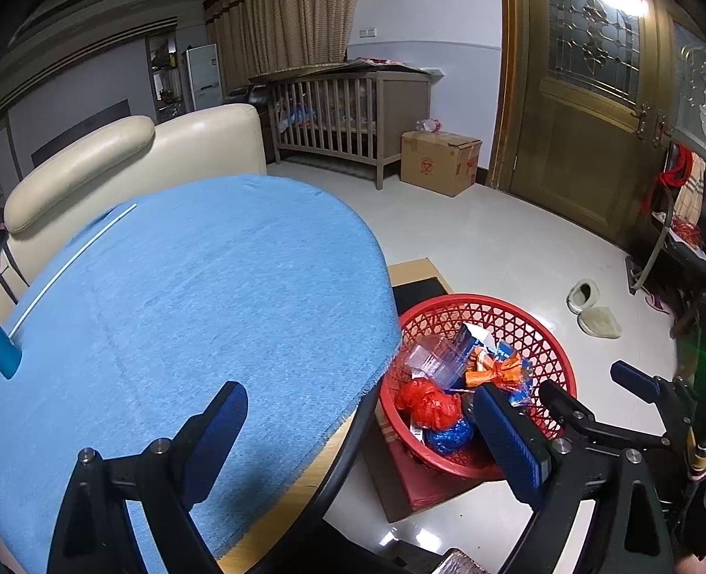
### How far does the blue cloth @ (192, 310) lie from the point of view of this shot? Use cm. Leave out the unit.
30.8

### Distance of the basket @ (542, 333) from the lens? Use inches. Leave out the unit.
12.9

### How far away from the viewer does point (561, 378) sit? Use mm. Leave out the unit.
284

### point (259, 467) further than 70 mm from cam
yes

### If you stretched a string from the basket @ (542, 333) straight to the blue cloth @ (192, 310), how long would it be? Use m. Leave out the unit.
0.441

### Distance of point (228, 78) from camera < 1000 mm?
no

